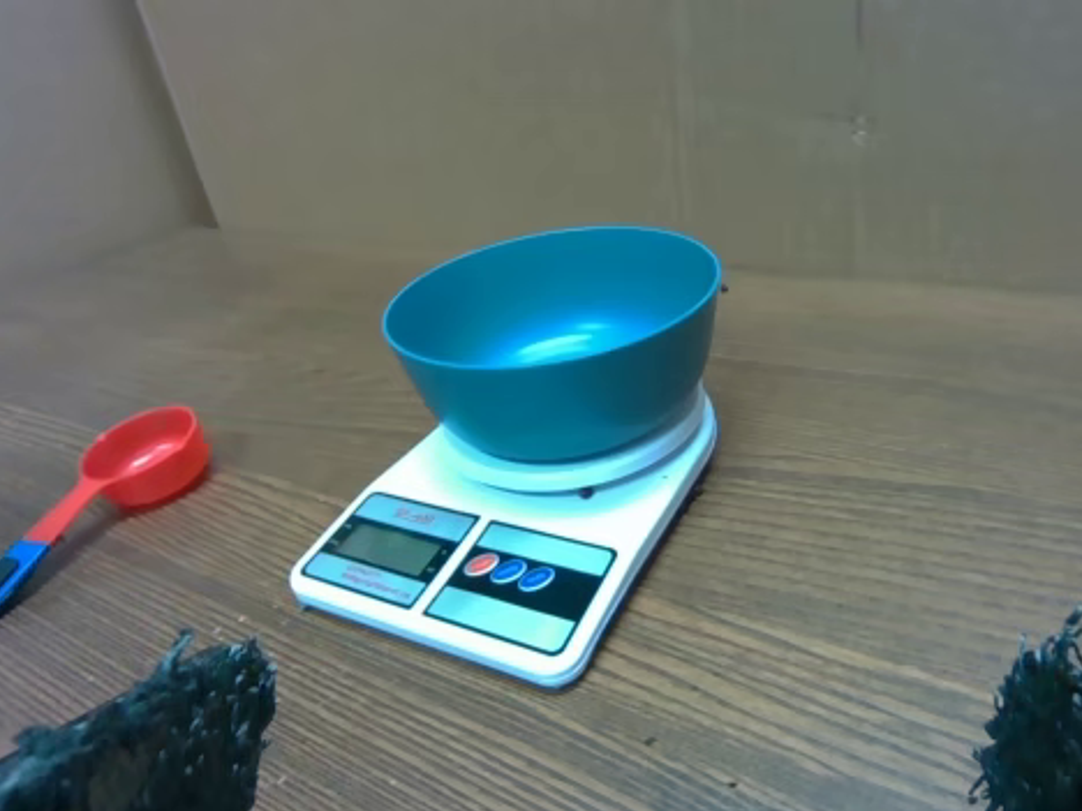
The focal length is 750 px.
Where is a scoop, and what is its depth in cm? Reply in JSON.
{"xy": [146, 458], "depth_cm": 44.9}
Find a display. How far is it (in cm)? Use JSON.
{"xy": [382, 546], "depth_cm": 35.0}
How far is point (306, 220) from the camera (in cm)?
89.1
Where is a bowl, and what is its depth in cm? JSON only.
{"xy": [551, 331], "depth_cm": 45.3}
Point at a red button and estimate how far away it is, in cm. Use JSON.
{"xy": [486, 562], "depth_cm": 33.1}
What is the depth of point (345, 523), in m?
0.37
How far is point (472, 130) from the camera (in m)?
0.71
